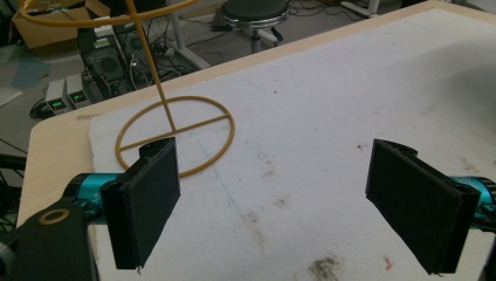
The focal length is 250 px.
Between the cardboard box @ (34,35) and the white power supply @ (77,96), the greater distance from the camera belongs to the cardboard box.
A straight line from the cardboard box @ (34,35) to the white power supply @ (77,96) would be 40 inches long.
